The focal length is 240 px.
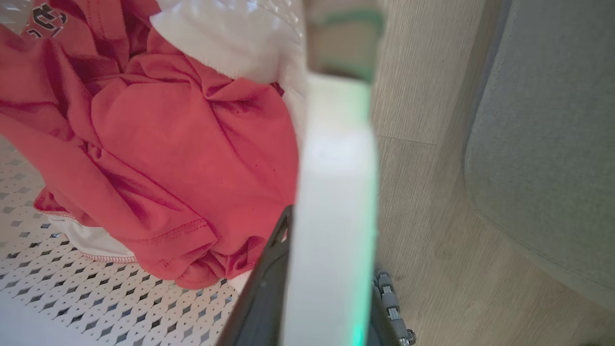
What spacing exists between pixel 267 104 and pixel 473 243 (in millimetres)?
422

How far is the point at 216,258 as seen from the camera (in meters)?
0.212

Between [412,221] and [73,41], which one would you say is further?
[412,221]

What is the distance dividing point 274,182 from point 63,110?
18.0cm

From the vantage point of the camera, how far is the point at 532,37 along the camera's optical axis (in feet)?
0.640

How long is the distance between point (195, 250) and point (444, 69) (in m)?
0.400

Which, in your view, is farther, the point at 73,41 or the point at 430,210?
the point at 430,210

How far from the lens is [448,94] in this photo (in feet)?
1.159

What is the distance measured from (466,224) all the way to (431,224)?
0.192 ft

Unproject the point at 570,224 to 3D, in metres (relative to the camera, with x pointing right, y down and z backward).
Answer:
(0.157, 0.032, -0.133)

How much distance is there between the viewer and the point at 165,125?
0.181 m

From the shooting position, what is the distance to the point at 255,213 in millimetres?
199

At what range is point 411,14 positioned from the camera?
1.113ft

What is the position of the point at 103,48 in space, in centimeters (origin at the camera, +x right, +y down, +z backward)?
(-17.1, -10.3, -19.1)

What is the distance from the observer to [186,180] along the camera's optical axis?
0.626 ft

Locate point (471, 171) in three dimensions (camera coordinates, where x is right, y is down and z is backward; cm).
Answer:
(16.5, 0.0, -23.3)

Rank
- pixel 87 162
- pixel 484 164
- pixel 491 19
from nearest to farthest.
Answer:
pixel 87 162 → pixel 484 164 → pixel 491 19

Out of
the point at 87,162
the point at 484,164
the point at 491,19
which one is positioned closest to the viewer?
the point at 87,162

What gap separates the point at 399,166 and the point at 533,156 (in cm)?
21.5

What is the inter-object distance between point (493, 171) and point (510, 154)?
0.81 inches

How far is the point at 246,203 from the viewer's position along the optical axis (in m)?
0.197

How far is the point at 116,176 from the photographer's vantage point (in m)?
0.184

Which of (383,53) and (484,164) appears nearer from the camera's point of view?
(484,164)
